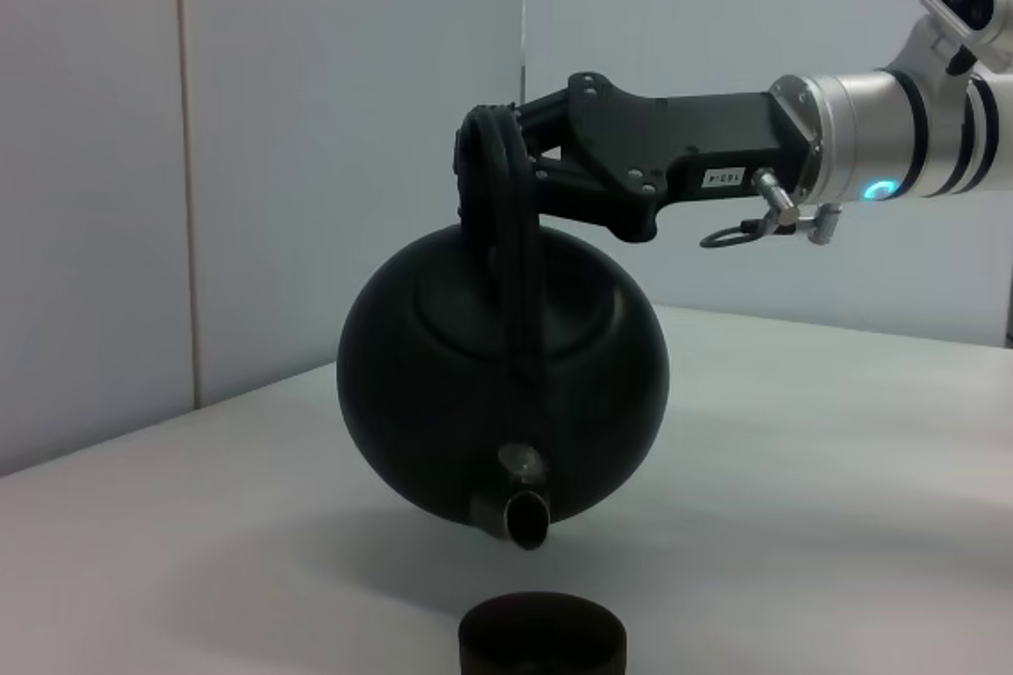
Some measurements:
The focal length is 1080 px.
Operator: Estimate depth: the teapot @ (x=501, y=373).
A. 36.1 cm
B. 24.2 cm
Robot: A
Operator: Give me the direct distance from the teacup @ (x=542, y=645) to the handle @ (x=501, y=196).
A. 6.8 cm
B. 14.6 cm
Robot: B
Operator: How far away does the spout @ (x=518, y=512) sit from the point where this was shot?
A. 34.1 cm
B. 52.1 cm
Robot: A
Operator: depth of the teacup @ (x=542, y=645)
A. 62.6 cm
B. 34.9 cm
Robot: B
